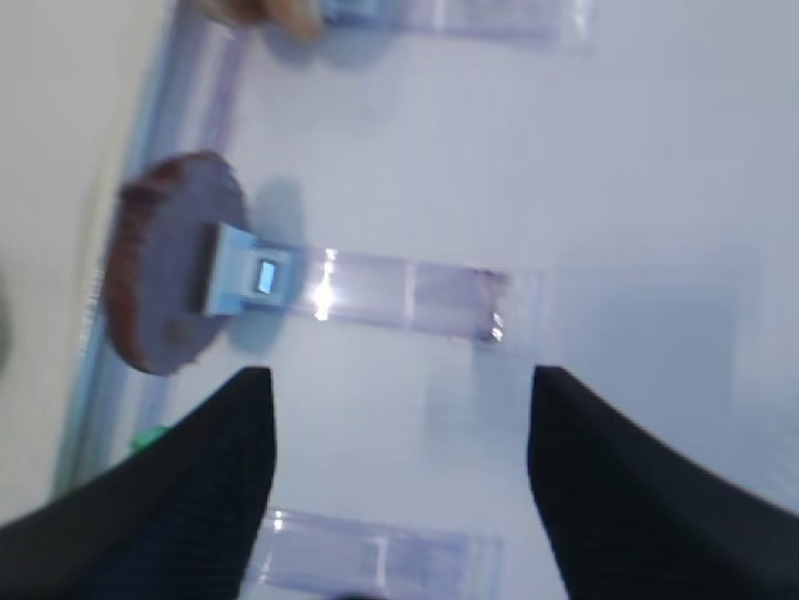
How far are the gripper fingertips from the standing patty at 169,279 (cm)? A rough figure will do. About 13 centimeters
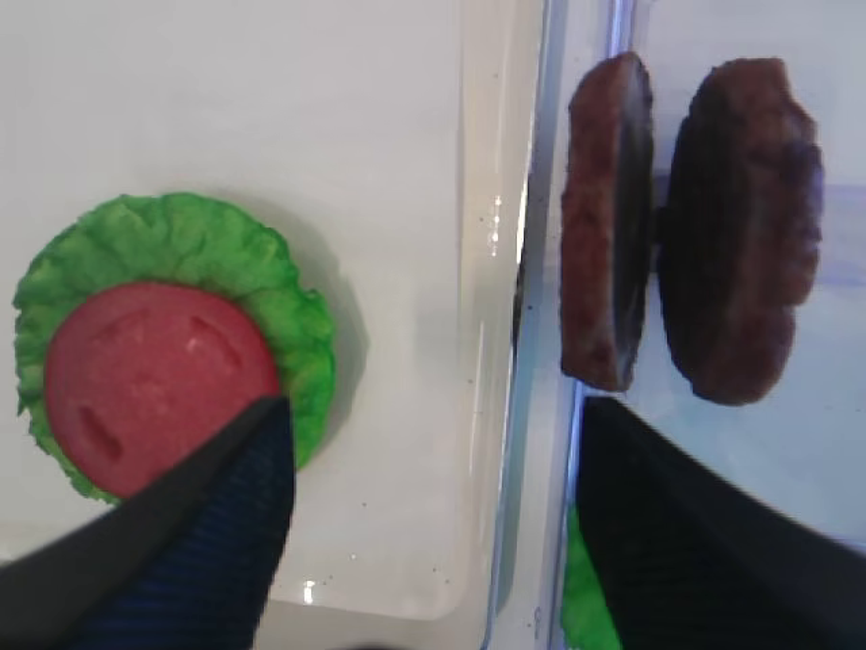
How far are the gripper fingertips from the meat patties at 684,230 (cm)? A rough figure will do. About 11 centimeters
